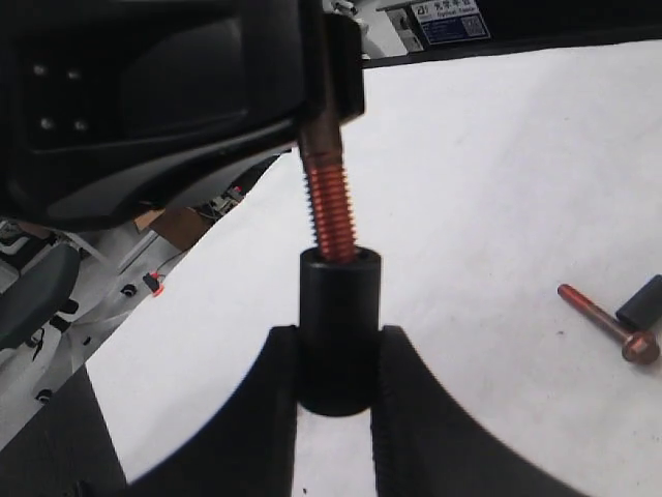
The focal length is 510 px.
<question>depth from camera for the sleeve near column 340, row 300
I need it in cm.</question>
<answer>Roughly 10.8 centimeters</answer>
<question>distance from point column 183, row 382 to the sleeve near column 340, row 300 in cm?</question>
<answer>Roughly 45.5 centimeters</answer>
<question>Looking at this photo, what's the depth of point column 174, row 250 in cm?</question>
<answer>Roughly 253.8 centimeters</answer>
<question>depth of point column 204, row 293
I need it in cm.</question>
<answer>Roughly 60.4 centimeters</answer>
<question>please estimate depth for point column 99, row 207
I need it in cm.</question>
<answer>Roughly 12.4 centimeters</answer>
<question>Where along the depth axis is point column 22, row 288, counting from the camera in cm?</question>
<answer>Roughly 222.2 centimeters</answer>
